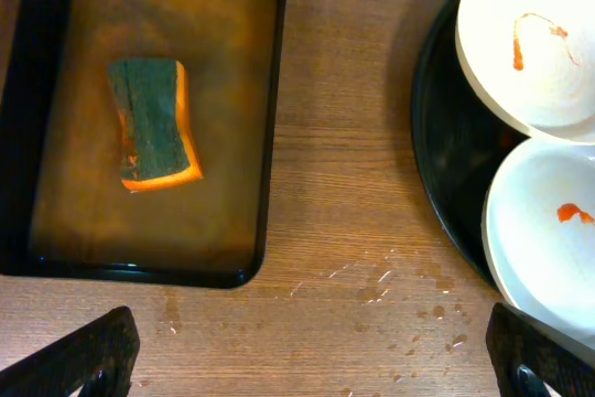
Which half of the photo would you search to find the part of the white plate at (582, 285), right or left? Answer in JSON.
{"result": "right"}
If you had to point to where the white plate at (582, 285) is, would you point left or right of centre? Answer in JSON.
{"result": "right"}
